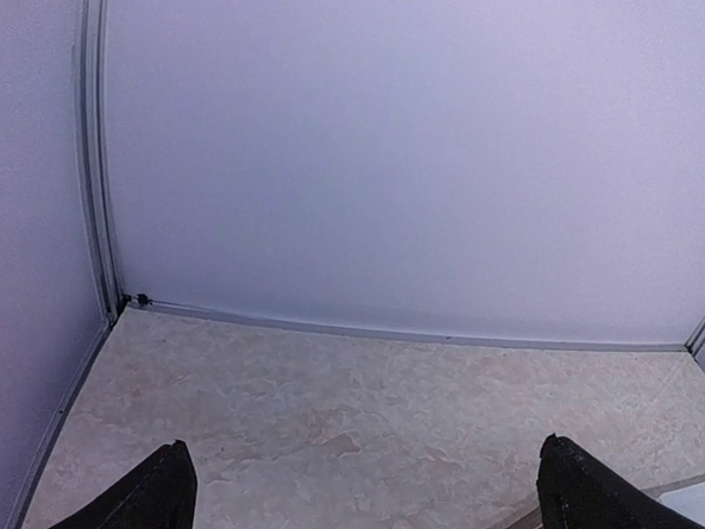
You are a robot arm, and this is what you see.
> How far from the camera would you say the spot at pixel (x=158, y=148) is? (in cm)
49 centimetres
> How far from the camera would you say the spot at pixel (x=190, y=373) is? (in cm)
50 centimetres
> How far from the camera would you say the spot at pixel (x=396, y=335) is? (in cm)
64 centimetres
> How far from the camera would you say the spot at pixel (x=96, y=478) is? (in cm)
35 centimetres
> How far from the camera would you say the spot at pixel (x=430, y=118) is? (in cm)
49 centimetres
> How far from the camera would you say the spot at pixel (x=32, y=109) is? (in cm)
34 centimetres
